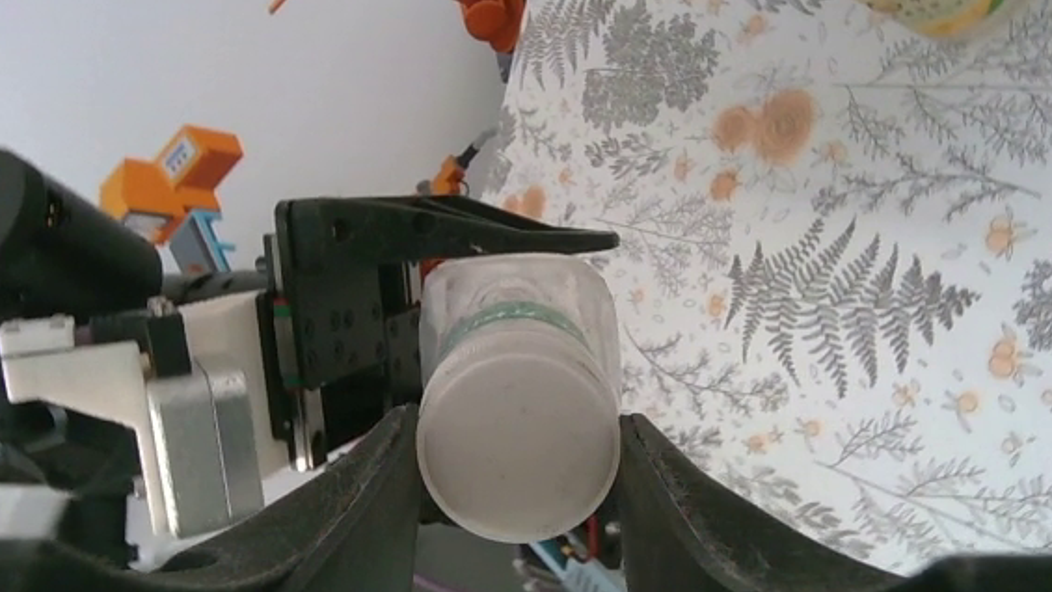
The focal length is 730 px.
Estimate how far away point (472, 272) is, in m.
0.20
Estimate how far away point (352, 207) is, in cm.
23.0
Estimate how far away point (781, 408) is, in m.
0.44
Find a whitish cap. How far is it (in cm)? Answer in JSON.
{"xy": [512, 444], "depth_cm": 13.8}
